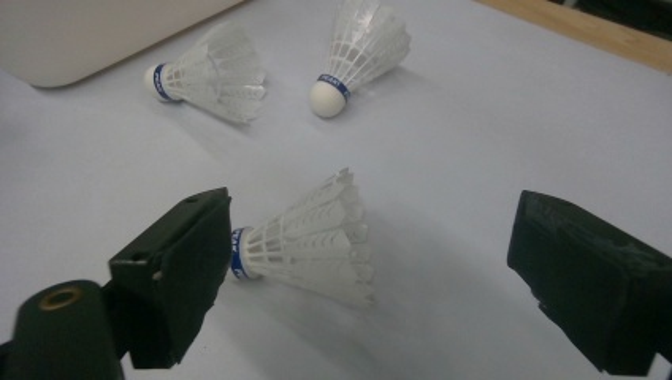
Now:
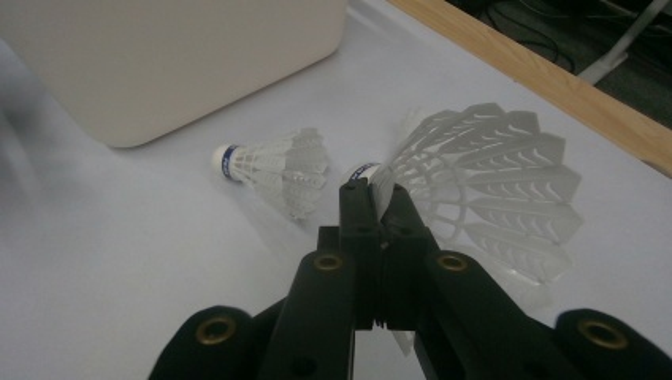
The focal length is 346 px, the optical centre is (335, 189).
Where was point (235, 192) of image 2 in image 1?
[175, 113]
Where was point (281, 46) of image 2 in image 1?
out of view
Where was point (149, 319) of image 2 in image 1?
[89, 231]
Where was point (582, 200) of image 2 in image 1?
[527, 79]
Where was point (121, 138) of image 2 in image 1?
[46, 72]
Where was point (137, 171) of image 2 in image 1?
[69, 107]
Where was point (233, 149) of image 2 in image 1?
[161, 67]
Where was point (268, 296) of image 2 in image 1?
hidden
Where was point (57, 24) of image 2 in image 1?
out of view
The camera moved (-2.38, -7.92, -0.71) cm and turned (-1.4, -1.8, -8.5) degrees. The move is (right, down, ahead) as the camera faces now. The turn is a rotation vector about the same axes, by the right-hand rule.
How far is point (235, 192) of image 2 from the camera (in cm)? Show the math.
In image 1: (175, 113)
Lens distortion: small
Without the rotation = (175, 113) rotated by (1.4, 1.8, 8.5) degrees = (200, 83)
Shift in y = 83 - 192 = -109 px
Pixels from centre = 83 - 189 = -106 px
Depth = (focal length * move down - pixels from centre * move ahead) / shift = (346 * (-7.92) - (-106) * (-0.71)) / (-109) = (-2740.32 - 75.26) / (-109) = -2815.58 / (-109) = 25.8 cm
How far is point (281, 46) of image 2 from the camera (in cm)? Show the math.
In image 1: out of view, so can't triangulate
Depth ~ 28.3 cm
